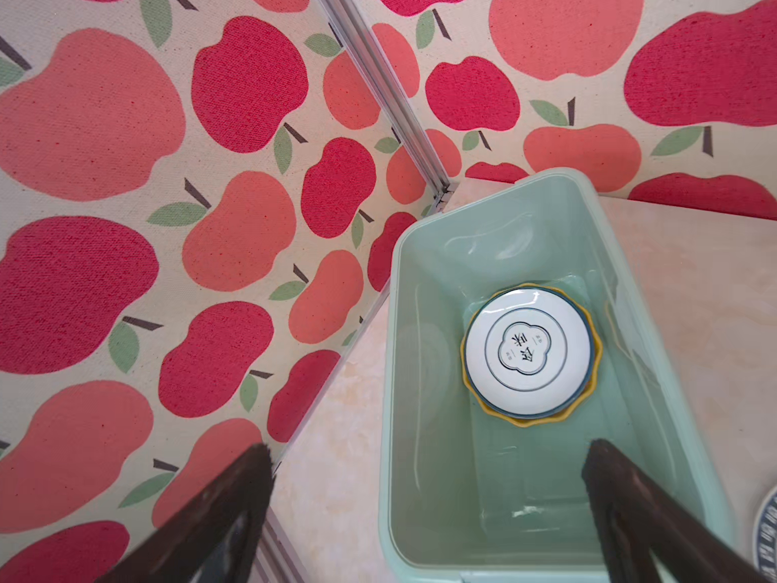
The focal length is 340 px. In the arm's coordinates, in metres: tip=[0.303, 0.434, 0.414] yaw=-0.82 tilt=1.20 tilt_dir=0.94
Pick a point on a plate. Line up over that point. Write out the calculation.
Plate: pixel (528, 344)
Where the gripper would land: (591, 536)
Gap right in the image: about -0.019 m
Gap up in the image: about 0.209 m
Image right, in the arm's axes = (cos(yaw), sin(yaw)) = (cos(-0.82), sin(-0.82)) = (0.682, -0.731)
Image up, in the arm's axes = (-sin(yaw), cos(yaw)) = (0.731, 0.682)
Move = gap right * image right + gap up * image up = -0.019 * (0.682, -0.731) + 0.209 * (0.731, 0.682) = (0.140, 0.156) m
Goal = tip + move = (0.303, 0.434) + (0.140, 0.156) = (0.443, 0.590) m
Length of the move = sqrt(0.140^2 + 0.156^2) = 0.210 m
Lined up to begin with (within 0.02 m)? 0.210 >= 0.02, so no
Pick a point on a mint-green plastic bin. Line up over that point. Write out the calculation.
Mint-green plastic bin: pixel (484, 508)
Where the gripper would land: (591, 536)
Gap right in the image: about -0.119 m
Gap up in the image: about 0.031 m
Image right, in the arm's axes = (cos(yaw), sin(yaw)) = (cos(-0.82), sin(-0.82)) = (0.682, -0.731)
Image up, in the arm's axes = (-sin(yaw), cos(yaw)) = (0.731, 0.682)
Move = gap right * image right + gap up * image up = -0.119 * (0.682, -0.731) + 0.031 * (0.731, 0.682) = (-0.058, 0.108) m
Goal = tip + move = (0.303, 0.434) + (-0.058, 0.108) = (0.245, 0.542) m
Length of the move = sqrt((-0.058)^2 + 0.108^2) = 0.123 m
Lined up to begin with (within 0.02 m)? 0.123 >= 0.02, so no
